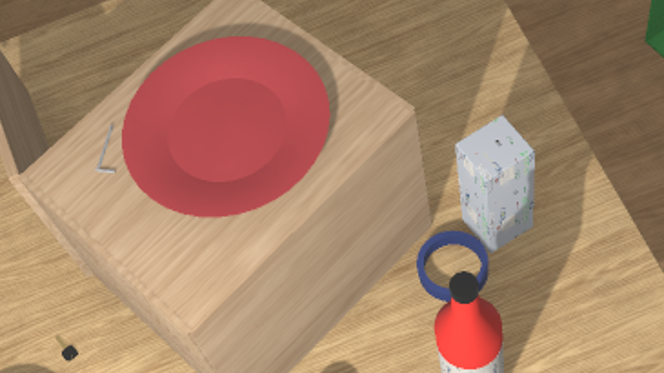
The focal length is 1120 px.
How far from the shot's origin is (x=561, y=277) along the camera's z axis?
147.3 cm

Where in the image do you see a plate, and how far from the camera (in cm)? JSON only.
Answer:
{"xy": [226, 126], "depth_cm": 131.6}

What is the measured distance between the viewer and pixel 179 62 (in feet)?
4.459

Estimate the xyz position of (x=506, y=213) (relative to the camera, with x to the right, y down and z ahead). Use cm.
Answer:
(22.2, 3.5, 143.6)

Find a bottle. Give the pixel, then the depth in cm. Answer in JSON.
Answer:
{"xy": [470, 346], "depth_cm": 123.0}

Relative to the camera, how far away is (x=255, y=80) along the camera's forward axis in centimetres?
134.2

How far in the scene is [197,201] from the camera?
126.1cm

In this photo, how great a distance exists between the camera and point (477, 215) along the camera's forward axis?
145.5 cm

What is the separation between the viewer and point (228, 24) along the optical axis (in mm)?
1396

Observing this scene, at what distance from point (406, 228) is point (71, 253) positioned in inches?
17.92

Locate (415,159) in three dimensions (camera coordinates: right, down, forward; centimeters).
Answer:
(10.2, -3.3, 136.9)

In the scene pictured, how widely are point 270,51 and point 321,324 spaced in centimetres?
36.1

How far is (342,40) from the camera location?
1.715 m

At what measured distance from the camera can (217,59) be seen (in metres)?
1.357
